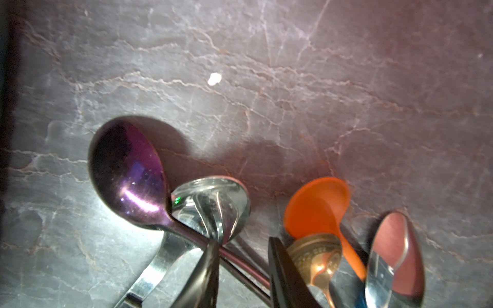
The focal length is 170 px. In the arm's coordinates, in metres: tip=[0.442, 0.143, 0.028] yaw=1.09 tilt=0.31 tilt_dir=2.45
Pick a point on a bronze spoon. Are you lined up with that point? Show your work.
Bronze spoon: at (317, 256)
Going straight down, the gripper lands at: (243, 231)
Error right in the image ≈ 0.040 m
Error up in the image ≈ -0.004 m
Image right, in the arm's axes = (cos(yaw), sin(yaw)) = (cos(1.09), sin(1.09)) = (0.462, 0.887)
Image up, in the arm's axes = (-sin(yaw), cos(yaw)) = (-0.887, 0.462)
Move = error right × image right + error up × image up = 0.040 × (0.462, 0.887) + (-0.004) × (-0.887, 0.462) = (0.022, 0.034) m
Goal = tip + move = (0.442, 0.143) + (0.022, 0.034) = (0.464, 0.177) m
Distance to move = √(0.022² + 0.034²) = 0.040 m
Lined up (within 0.02 m)? 0.040 ≥ 0.02, so no
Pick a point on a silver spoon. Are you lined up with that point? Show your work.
Silver spoon: at (213, 205)
Going straight down, the gripper lands at: (243, 231)
Error right in the image ≈ -0.017 m
Error up in the image ≈ 0.022 m
Image right, in the arm's axes = (cos(yaw), sin(yaw)) = (cos(1.09), sin(1.09)) = (0.462, 0.887)
Image up, in the arm's axes = (-sin(yaw), cos(yaw)) = (-0.887, 0.462)
Move = error right × image right + error up × image up = -0.017 × (0.462, 0.887) + 0.022 × (-0.887, 0.462) = (-0.027, -0.005) m
Goal = tip + move = (0.442, 0.143) + (-0.027, -0.005) = (0.415, 0.138) m
Distance to move = √((-0.027)² + (-0.005)²) = 0.027 m
Lined up (within 0.02 m)? 0.027 ≥ 0.02, so no
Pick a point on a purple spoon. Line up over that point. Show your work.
Purple spoon: at (127, 173)
Going straight down, the gripper lands at: (243, 231)
Error right in the image ≈ -0.059 m
Error up in the image ≈ 0.040 m
Image right, in the arm's axes = (cos(yaw), sin(yaw)) = (cos(1.09), sin(1.09)) = (0.462, 0.887)
Image up, in the arm's axes = (-sin(yaw), cos(yaw)) = (-0.887, 0.462)
Move = error right × image right + error up × image up = -0.059 × (0.462, 0.887) + 0.040 × (-0.887, 0.462) = (-0.063, -0.034) m
Goal = tip + move = (0.442, 0.143) + (-0.063, -0.034) = (0.379, 0.109) m
Distance to move = √((-0.063)² + (-0.034)²) = 0.072 m
Already lined up (within 0.02 m)? 0.072 ≥ 0.02, so no
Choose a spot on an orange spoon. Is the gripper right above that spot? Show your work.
Orange spoon: at (317, 205)
Going straight down, the gripper lands at: (243, 231)
Error right in the image ≈ 0.045 m
Error up in the image ≈ 0.018 m
Image right, in the arm's axes = (cos(yaw), sin(yaw)) = (cos(1.09), sin(1.09)) = (0.462, 0.887)
Image up, in the arm's axes = (-sin(yaw), cos(yaw)) = (-0.887, 0.462)
Move = error right × image right + error up × image up = 0.045 × (0.462, 0.887) + 0.018 × (-0.887, 0.462) = (0.005, 0.048) m
Goal = tip + move = (0.442, 0.143) + (0.005, 0.048) = (0.447, 0.191) m
Distance to move = √(0.005² + 0.048²) = 0.048 m
Lined up (within 0.02 m)? 0.048 ≥ 0.02, so no
